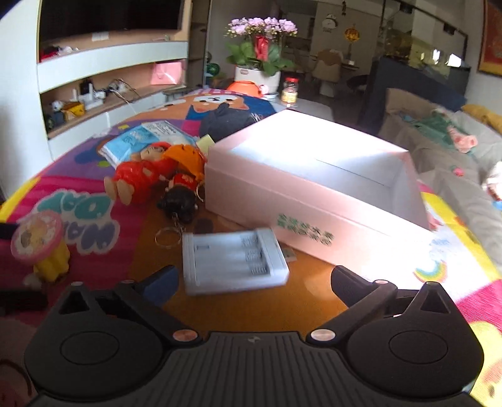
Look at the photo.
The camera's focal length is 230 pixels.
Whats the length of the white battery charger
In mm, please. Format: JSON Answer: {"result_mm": 75}
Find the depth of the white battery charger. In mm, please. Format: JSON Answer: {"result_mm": 168}
